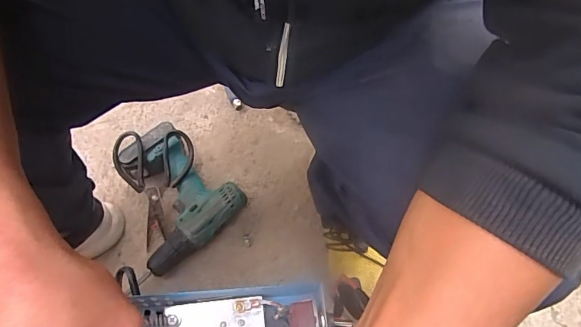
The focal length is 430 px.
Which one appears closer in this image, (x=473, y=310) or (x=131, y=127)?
(x=473, y=310)

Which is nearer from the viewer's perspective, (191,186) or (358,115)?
(358,115)

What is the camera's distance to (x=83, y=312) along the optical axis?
217 mm

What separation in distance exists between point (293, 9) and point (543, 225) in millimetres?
250

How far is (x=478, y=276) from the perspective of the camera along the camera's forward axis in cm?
20.5

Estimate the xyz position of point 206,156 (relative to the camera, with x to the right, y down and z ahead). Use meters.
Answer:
(-0.146, -0.013, 0.754)

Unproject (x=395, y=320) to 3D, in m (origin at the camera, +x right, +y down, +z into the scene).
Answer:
(0.052, 0.077, 0.212)

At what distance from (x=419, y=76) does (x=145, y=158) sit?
1.606 ft

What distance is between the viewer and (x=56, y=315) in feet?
0.686

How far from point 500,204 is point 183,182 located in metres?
0.545

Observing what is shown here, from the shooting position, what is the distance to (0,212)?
211 mm

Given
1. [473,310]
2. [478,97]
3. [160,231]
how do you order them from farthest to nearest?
1. [160,231]
2. [478,97]
3. [473,310]

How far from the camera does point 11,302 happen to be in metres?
0.205

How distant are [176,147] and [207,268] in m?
0.198

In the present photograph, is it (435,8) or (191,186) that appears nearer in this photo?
(435,8)

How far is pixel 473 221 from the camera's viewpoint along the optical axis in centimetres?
21.5

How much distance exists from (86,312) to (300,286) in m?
0.159

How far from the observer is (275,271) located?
65.5 cm

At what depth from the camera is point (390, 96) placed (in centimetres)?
34.9

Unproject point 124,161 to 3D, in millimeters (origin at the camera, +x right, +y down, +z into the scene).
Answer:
(-260, -3, 676)

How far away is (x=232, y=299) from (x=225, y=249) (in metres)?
0.348

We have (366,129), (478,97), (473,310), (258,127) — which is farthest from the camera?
(258,127)

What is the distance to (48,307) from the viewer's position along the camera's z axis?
209mm
